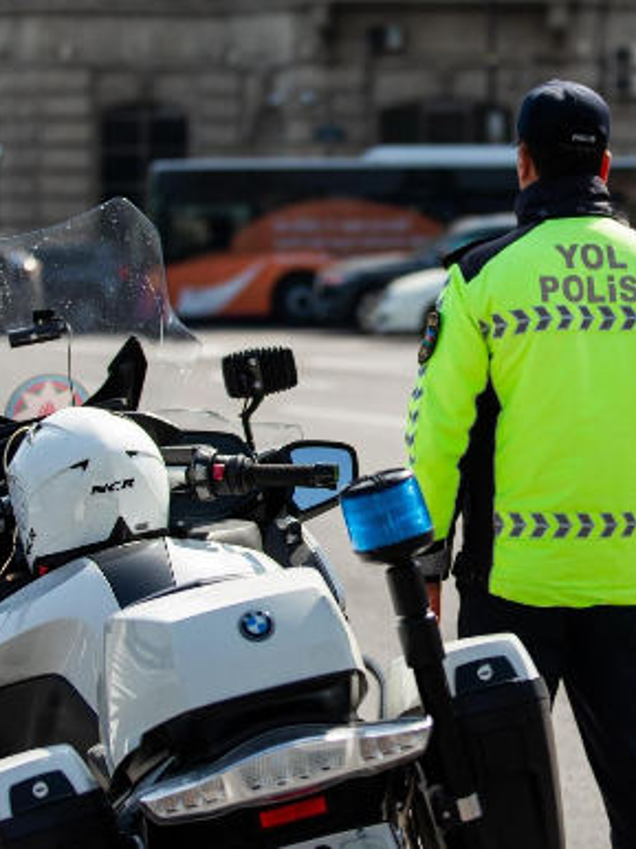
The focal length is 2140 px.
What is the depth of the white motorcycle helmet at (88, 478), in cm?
361.1
